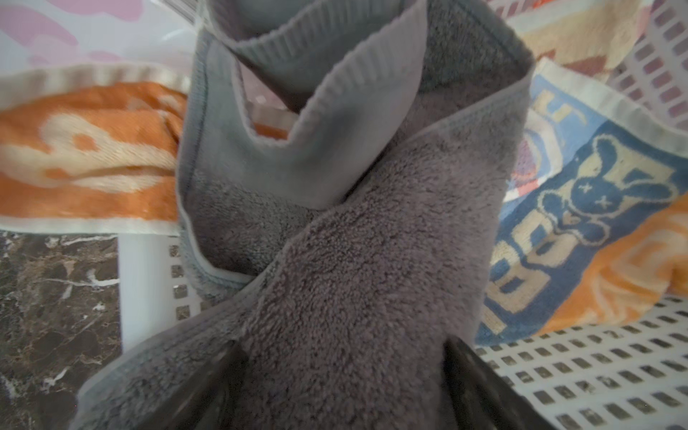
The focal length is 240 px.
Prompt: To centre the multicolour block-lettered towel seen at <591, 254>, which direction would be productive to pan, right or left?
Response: right

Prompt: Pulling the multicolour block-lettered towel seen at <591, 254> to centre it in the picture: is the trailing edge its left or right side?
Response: right

